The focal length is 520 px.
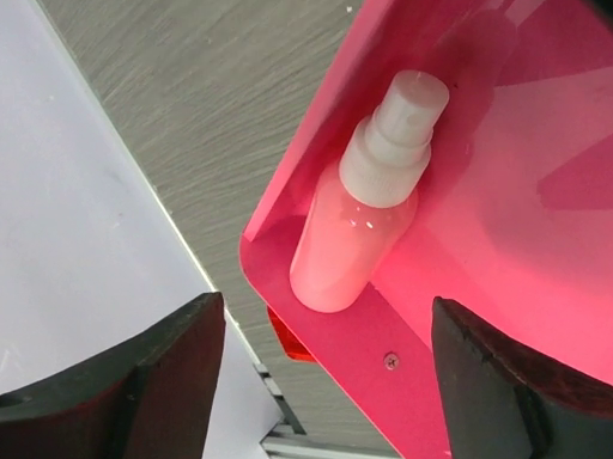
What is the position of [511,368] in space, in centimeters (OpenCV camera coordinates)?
(3.5, 2.4, 8.6)

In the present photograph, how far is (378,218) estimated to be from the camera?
15.7 cm

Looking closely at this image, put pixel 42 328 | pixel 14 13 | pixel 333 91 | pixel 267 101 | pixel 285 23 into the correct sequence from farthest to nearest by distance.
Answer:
pixel 14 13
pixel 42 328
pixel 267 101
pixel 285 23
pixel 333 91

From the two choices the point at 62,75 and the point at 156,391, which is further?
the point at 62,75

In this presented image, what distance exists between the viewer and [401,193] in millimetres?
148

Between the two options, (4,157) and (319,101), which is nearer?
(319,101)

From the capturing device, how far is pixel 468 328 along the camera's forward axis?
0.359 feet

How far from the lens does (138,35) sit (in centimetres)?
36.7

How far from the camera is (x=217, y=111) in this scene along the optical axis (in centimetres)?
35.9

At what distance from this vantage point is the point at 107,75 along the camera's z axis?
0.409 metres

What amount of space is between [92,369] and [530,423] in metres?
0.072

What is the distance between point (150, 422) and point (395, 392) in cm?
15.6

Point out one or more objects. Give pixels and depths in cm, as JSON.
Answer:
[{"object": "small spray bottle", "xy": [366, 203], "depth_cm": 15.2}]

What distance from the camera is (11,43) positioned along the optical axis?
0.475 metres

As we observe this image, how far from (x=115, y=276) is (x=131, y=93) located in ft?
0.590

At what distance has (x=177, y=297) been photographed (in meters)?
0.534

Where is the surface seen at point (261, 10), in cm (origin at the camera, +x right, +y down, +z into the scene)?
(-2.5, -12.5, 29.8)

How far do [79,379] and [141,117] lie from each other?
0.355 metres
